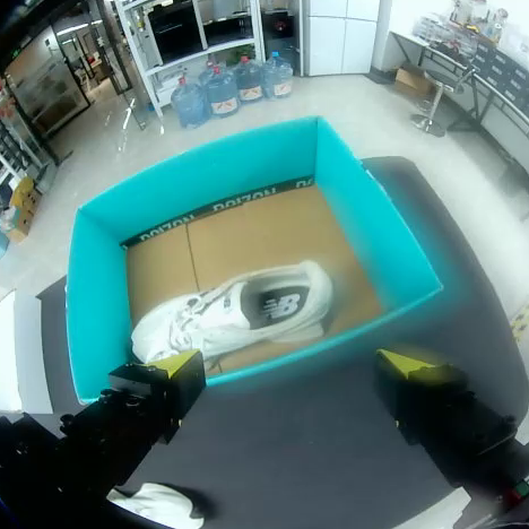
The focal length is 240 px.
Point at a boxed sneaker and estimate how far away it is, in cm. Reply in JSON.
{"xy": [237, 315], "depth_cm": 22.8}
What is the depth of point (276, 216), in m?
0.40
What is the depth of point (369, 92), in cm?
194.0
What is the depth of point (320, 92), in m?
1.91
